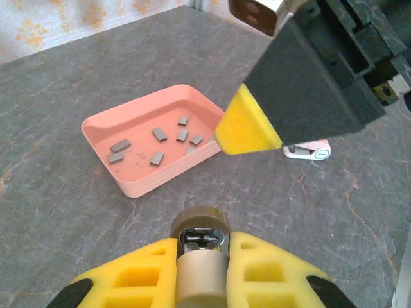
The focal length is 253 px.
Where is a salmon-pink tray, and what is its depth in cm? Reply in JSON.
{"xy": [128, 185], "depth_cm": 28.2}
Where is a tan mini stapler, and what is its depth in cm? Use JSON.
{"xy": [200, 221], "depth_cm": 9.2}
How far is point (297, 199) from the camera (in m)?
0.334
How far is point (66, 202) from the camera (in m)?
0.301
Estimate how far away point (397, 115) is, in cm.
48.4
